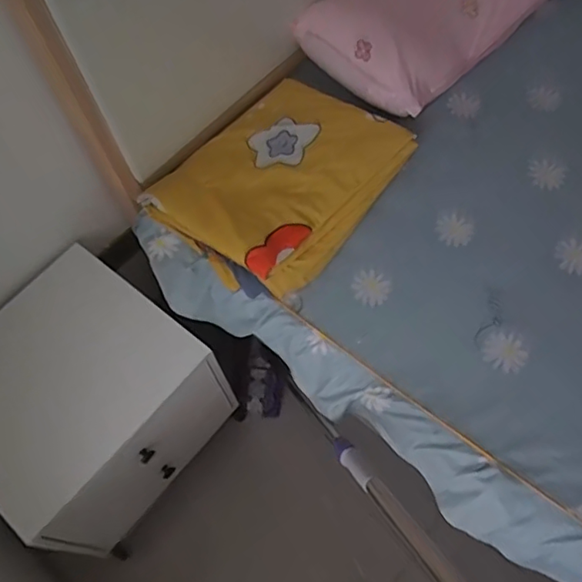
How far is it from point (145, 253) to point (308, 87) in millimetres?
484

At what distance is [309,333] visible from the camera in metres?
1.001

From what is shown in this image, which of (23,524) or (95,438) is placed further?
(95,438)

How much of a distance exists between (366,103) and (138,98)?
45.8cm

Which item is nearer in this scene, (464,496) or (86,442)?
(464,496)

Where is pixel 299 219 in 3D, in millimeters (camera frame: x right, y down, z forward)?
(15, -130, 1039)

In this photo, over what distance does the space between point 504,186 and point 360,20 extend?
419 millimetres

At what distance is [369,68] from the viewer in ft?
3.729

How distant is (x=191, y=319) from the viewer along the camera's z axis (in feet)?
3.622

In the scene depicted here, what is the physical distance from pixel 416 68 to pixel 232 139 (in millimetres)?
381

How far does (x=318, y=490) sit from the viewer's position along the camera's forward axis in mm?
1817

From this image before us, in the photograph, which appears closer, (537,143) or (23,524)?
(23,524)

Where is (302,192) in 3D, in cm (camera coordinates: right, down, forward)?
(2.2, -18.0, 105.7)

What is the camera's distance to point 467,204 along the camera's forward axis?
1097mm

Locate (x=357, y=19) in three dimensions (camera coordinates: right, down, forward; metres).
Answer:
(0.127, -0.516, 1.096)

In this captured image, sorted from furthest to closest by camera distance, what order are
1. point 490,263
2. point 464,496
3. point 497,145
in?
point 497,145 → point 490,263 → point 464,496

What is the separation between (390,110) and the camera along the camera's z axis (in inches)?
45.52

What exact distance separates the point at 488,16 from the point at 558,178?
39.7 cm

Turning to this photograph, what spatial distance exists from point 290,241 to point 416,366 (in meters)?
0.303

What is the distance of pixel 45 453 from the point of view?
1.045m

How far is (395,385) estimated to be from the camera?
93.9 centimetres

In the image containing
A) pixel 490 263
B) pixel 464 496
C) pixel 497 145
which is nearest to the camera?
pixel 464 496

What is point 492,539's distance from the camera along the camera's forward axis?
877mm
